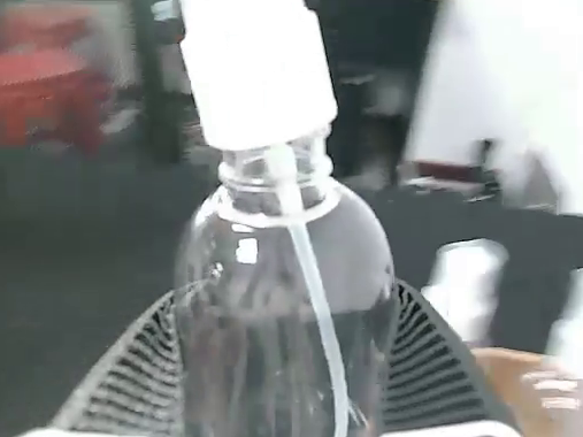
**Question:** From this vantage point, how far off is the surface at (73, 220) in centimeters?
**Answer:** 43.3

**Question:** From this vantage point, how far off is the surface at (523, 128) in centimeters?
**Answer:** 163.1

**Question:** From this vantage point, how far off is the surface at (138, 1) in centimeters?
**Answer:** 47.1

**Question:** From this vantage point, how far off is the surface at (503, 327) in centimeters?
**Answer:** 34.6

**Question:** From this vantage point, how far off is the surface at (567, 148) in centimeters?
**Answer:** 128.1

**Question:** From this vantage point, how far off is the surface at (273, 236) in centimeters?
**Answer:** 9.1

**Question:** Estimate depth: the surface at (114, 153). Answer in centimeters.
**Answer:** 51.3

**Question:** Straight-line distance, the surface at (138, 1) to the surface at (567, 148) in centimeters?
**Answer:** 116.1

